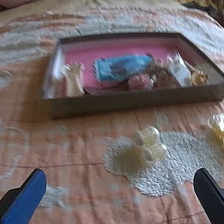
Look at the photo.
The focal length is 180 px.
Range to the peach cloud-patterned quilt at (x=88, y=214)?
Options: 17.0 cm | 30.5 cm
17.0 cm
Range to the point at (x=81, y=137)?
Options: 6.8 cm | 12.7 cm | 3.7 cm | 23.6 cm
23.6 cm
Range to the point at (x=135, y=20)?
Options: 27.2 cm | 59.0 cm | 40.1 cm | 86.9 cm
59.0 cm
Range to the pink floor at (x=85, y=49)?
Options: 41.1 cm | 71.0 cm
41.1 cm
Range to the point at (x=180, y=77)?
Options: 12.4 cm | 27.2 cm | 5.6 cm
27.2 cm
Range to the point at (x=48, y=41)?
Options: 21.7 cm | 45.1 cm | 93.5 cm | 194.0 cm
45.1 cm
